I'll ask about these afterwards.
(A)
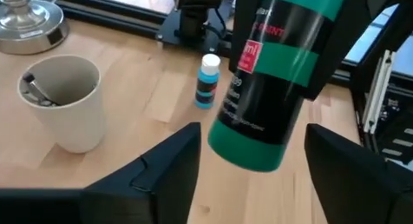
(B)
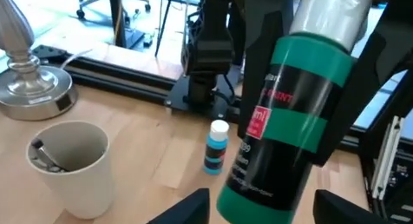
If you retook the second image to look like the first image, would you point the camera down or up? down
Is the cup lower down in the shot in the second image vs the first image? yes
